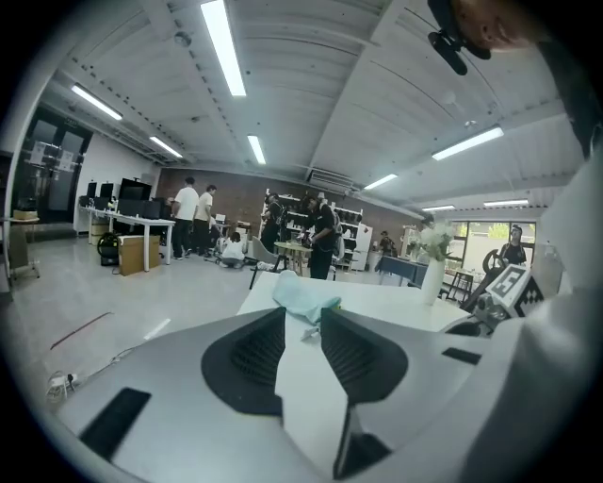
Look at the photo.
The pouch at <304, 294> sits 0.33 m from the camera.
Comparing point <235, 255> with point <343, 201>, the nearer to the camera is point <235, 255>.
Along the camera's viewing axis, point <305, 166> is 3.59 m out.
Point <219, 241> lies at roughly 3.32 m from the camera.
